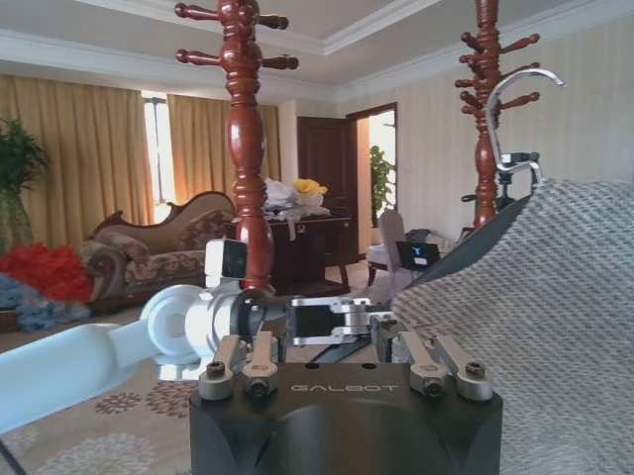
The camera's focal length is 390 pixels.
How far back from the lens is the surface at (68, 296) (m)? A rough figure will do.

Close to 3.26 meters.

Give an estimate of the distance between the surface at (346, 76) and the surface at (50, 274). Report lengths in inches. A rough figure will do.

About 156 inches.

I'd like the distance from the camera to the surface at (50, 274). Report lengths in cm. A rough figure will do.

About 332 centimeters.

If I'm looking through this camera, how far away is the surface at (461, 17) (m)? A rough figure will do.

Approximately 3.30 meters.

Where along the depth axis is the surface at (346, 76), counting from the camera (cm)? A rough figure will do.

Maybe 495 centimeters.

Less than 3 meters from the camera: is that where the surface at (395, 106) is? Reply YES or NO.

NO.

